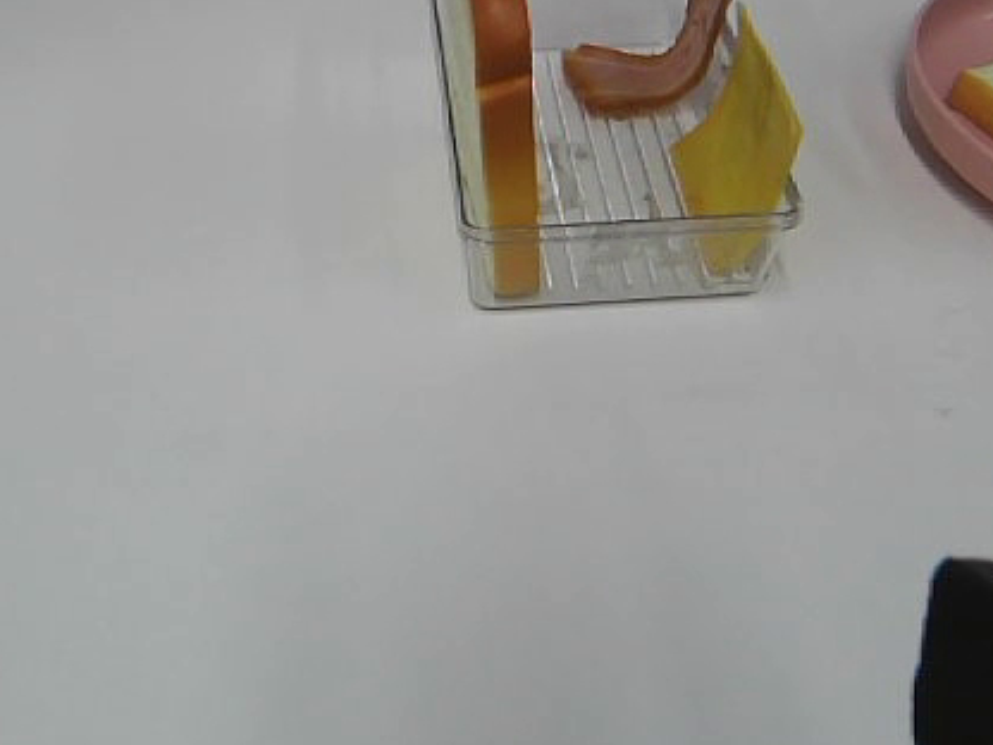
Which side of the fingers is the yellow cheese slice at (x=734, y=158) on, and how far over in cm? -> 12.5 centimeters right
In which lateral direction, left or right, does the toast slice at (x=485, y=22) sit relative to the gripper? -> Right
Still short of the toast slice at (x=485, y=22) after the jaws advance 10 centimeters straight ahead? Return a boolean. -> True
